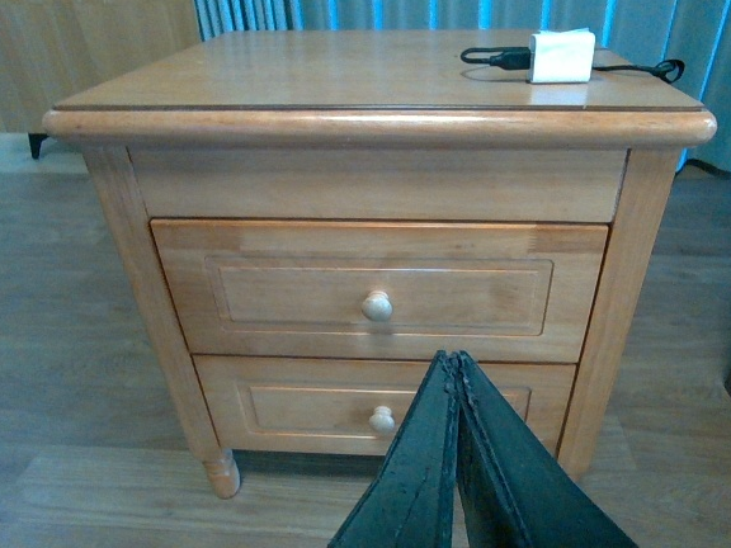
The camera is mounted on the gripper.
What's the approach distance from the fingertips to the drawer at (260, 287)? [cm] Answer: 29.1 cm
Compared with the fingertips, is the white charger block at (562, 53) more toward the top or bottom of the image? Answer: top
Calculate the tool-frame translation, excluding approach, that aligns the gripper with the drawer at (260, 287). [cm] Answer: left: 12.9 cm, down: 18.1 cm
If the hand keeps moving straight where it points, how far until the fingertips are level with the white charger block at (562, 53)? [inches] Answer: 13.5 in
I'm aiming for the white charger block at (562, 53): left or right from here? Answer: right
